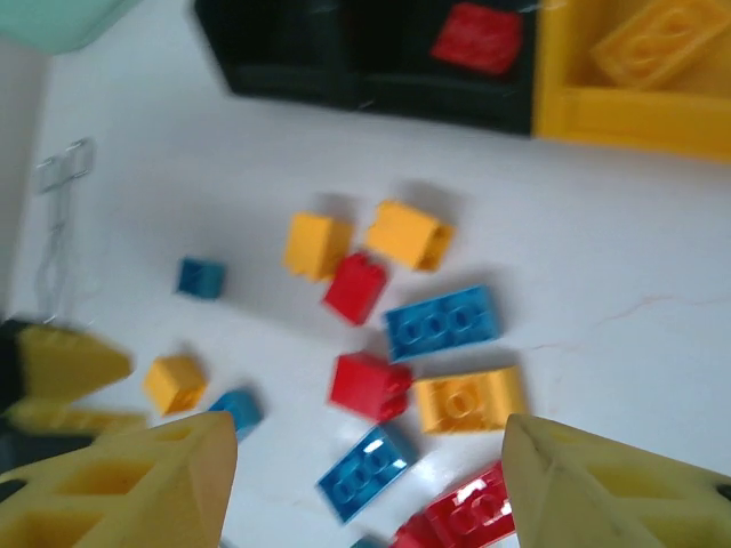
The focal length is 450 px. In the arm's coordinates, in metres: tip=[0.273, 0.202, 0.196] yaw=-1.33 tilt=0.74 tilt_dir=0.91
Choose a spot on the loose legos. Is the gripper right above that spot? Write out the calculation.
Loose legos: pixel (440, 323)
Going straight down, the gripper lands at: (529, 360)
Gap right in the picture ≈ -0.046 m
Gap up in the picture ≈ 0.021 m
Picture right, in the arm's axes = (cos(yaw), sin(yaw)) = (cos(-1.33), sin(-1.33)) = (0.238, -0.971)
Picture up, in the arm's axes = (-sin(yaw), cos(yaw)) = (0.971, 0.238)
Move = gap right × picture right + gap up × picture up = -0.046 × (0.238, -0.971) + 0.021 × (0.971, 0.238) = (0.009, 0.050) m
New position = tip + move = (0.273, 0.202) + (0.009, 0.050) = (0.282, 0.252) m
Length of the move = √(0.009² + 0.050²) = 0.051 m
Lined up (within 0.02 m)? 0.051 ≥ 0.02, so no
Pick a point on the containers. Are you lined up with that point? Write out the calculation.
Containers: pixel (640, 120)
Going straight down, the gripper lands at: (529, 360)
Gap right in the picture ≈ 0.058 m
Gap up in the picture ≈ 0.114 m
Picture right, in the arm's axes = (cos(yaw), sin(yaw)) = (cos(-1.33), sin(-1.33)) = (0.238, -0.971)
Picture up, in the arm's axes = (-sin(yaw), cos(yaw)) = (0.971, 0.238)
Move = gap right × picture right + gap up × picture up = 0.058 × (0.238, -0.971) + 0.114 × (0.971, 0.238) = (0.124, -0.029) m
New position = tip + move = (0.273, 0.202) + (0.124, -0.029) = (0.397, 0.173) m
Length of the move = √(0.124² + (-0.029)²) = 0.127 m
Lined up (within 0.02 m)? 0.127 ≥ 0.02, so no
